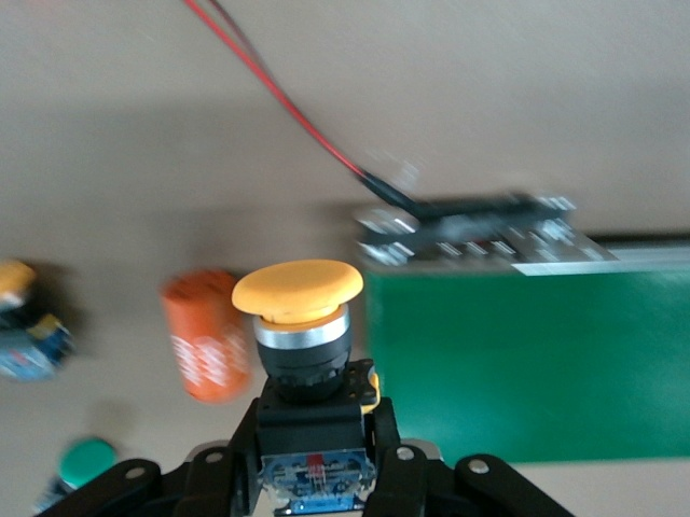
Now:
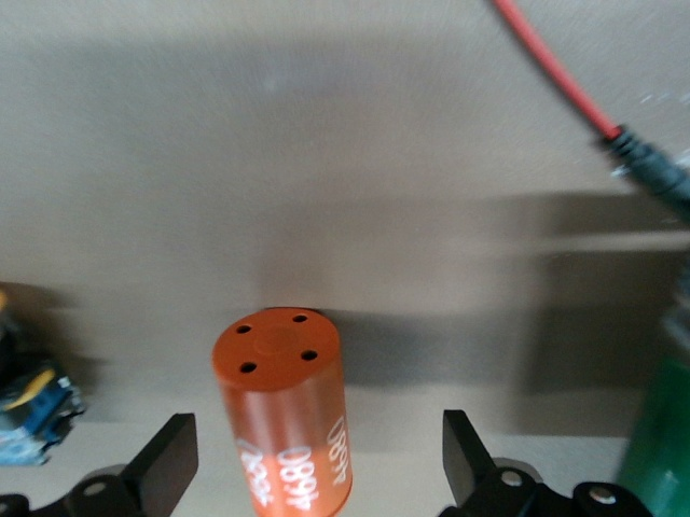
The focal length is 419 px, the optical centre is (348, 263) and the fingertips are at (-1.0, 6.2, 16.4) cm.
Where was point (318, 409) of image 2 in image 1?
[220, 317]
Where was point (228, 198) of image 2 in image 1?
[167, 206]
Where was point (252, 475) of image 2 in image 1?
[182, 359]
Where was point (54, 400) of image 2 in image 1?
[59, 339]
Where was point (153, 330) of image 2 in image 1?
[125, 288]
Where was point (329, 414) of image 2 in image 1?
[228, 322]
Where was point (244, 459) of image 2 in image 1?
[180, 353]
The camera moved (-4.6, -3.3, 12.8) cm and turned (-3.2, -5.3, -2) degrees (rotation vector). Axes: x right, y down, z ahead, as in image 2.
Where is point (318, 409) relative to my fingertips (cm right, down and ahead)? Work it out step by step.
Same point in image 1: (220, 317)
Lens distortion: small
With the camera's turn undone = (220, 317) rotated by (3.2, 5.3, 2) degrees = (261, 289)
Disparity in y = 289 - 409 = -120 px
Pixels from centre = 289 - 263 = 26 px
Depth = (focal length * move down - pixels from centre * move ahead) / disparity = (419 * (-3.3) - 26 * 12.8) / (-120) = (-1382.7 - 332.8) / (-120) = -1715.5 / (-120) = 14.3 cm
Right of the camera = (x - centre x) * depth / focal length = (318 - 348) * 14.3 / 419 = -1.0 cm
Down from the camera = (y - centre y) * depth / focal length = (409 - 263) * 14.3 / 419 = 5.0 cm
Offset = (right, down, depth) - fingertips = (-1.0, 5.0, 14.3) - (-1.0, 6.2, 16.4) = (0.0, -1.2, -2.1) cm
Between the fingers? maybe
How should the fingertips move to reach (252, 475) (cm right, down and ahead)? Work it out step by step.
Same point in image 1: (182, 359)
Lens distortion: small
With the camera's turn undone = (182, 359) rotated by (3.2, 5.3, 2) degrees = (224, 327)
Disparity in y = 327 - 475 = -148 px
Pixels from centre = 327 - 263 = 64 px
Depth = (focal length * move down - pixels from centre * move ahead) / disparity = (419 * (-3.3) - 64 * 12.8) / (-148) = (-1382.7 - 819.2) / (-148) = -2201.9 / (-148) = 14.9 cm
Right of the camera = (x - centre x) * depth / focal length = (252 - 348) * 14.9 / 419 = -3.4 cm
Down from the camera = (y - centre y) * depth / focal length = (475 - 263) * 14.9 / 419 = 7.5 cm
Offset = (right, down, depth) - fingertips = (-3.4, 7.5, 14.9) - (-1.0, 6.2, 16.4) = (-2.4, 1.3, -1.5) cm
Between the fingers? maybe
